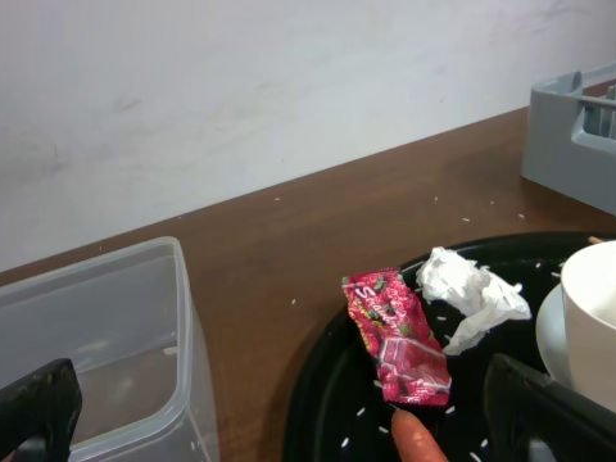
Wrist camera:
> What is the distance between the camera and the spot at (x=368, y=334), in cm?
31.4 cm.
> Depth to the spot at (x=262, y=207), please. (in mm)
582 mm.
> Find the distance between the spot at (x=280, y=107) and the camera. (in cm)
59.2 cm.
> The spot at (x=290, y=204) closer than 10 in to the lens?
No.
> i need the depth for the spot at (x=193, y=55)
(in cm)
53.1 cm.
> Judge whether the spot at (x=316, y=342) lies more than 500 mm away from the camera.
No.
